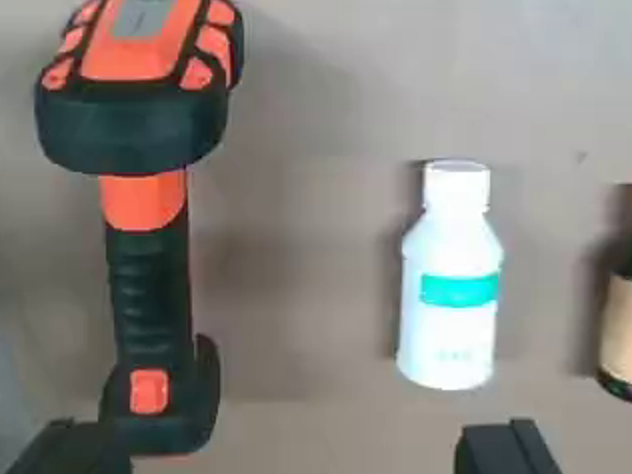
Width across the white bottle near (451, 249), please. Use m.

0.041 m or so.

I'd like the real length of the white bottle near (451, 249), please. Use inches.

I'd guess 4.0 in.

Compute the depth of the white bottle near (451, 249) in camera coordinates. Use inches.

Looks like 13.3 in.

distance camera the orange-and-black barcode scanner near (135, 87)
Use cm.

That's 26.5 cm.

